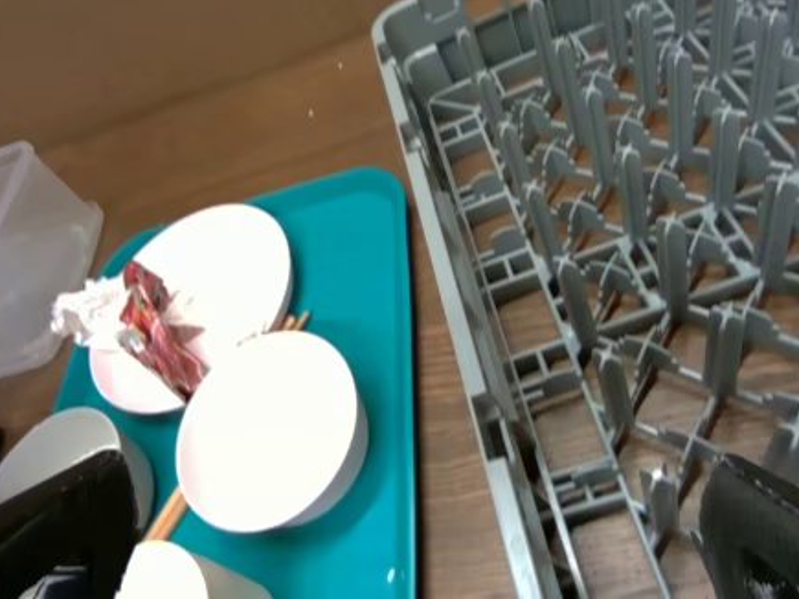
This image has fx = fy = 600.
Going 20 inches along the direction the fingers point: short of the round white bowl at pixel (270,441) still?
no
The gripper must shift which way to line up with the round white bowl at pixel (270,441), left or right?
left
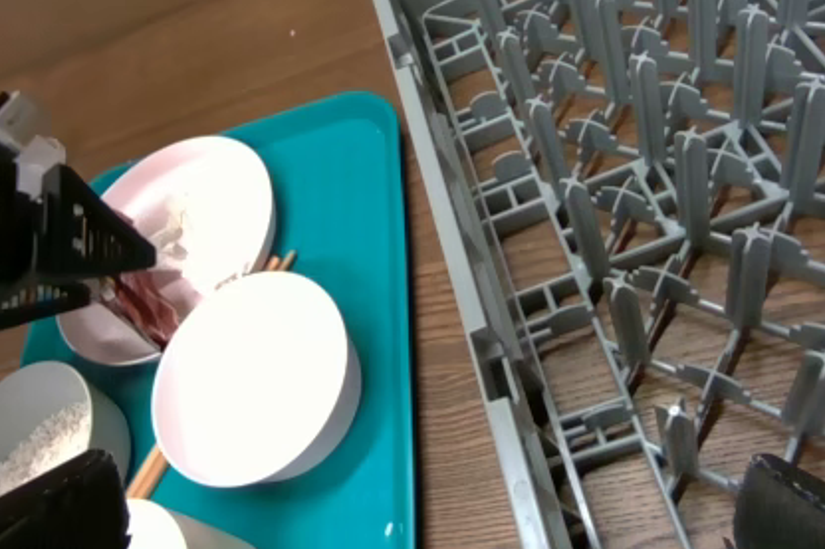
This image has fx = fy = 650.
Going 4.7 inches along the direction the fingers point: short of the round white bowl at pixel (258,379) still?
yes
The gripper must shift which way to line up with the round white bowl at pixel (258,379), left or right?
left
